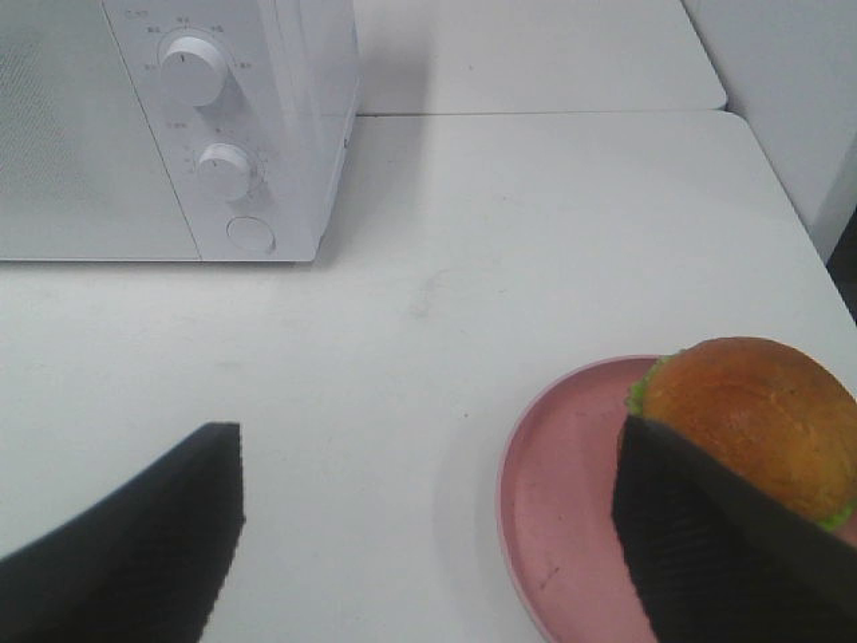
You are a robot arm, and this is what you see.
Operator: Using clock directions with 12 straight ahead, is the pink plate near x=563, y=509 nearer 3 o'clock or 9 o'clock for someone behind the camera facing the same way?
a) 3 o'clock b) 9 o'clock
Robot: a
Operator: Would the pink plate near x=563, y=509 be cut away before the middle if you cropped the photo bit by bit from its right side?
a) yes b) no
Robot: a
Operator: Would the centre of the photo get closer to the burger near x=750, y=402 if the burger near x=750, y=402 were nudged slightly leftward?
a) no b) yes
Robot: b
